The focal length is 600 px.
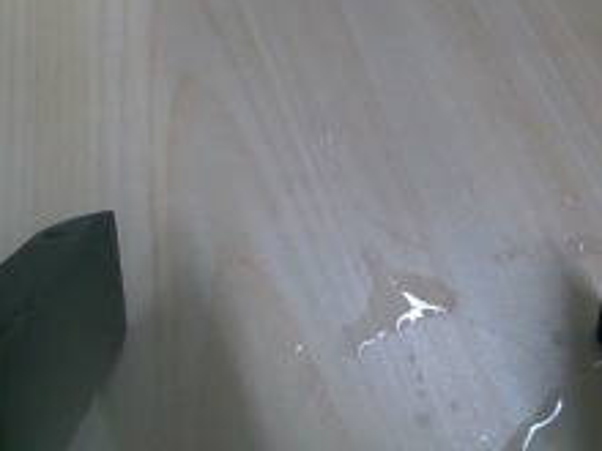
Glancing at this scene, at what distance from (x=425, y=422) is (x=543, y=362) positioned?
2.3cm

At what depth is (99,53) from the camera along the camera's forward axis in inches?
5.29

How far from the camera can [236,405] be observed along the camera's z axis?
3.87 inches

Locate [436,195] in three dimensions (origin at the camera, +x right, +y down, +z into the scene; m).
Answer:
(0.026, -0.006, 0.115)

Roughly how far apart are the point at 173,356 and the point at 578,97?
98 mm

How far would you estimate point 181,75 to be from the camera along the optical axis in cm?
13.1

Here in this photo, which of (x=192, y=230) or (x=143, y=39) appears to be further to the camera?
(x=143, y=39)

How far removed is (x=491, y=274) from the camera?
0.353ft

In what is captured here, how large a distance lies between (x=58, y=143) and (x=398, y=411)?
0.279 feet

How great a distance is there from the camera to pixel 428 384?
0.099 metres

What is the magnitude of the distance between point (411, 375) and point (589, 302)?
3.5 centimetres

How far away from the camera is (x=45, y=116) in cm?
12.7

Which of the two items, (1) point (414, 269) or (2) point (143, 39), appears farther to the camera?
(2) point (143, 39)

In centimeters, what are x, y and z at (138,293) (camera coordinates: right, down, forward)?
(-2.9, 1.2, 10.8)

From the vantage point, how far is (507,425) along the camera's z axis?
0.096m

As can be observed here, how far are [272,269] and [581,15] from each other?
9.5 cm

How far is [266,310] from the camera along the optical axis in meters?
0.106

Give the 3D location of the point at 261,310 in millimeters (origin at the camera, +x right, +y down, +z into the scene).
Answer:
(-7, 15, 106)

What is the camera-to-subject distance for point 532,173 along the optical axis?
117mm

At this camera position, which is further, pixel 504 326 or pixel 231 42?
pixel 231 42

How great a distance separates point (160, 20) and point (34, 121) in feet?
0.123
